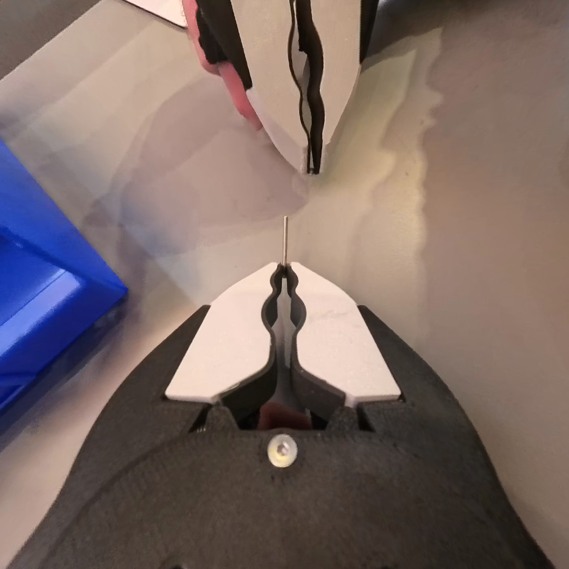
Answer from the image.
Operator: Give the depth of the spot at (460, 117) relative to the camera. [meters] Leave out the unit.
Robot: 0.184
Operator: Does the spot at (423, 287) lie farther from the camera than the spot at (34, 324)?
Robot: yes
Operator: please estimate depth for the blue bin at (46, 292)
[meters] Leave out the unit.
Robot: 0.114
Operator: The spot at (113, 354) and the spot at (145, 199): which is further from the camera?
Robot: spot at (145, 199)
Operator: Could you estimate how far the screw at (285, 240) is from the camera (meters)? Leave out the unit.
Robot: 0.147
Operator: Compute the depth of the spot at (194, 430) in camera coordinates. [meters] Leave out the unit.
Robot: 0.057
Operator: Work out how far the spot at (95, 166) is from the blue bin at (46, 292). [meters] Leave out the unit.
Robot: 0.140
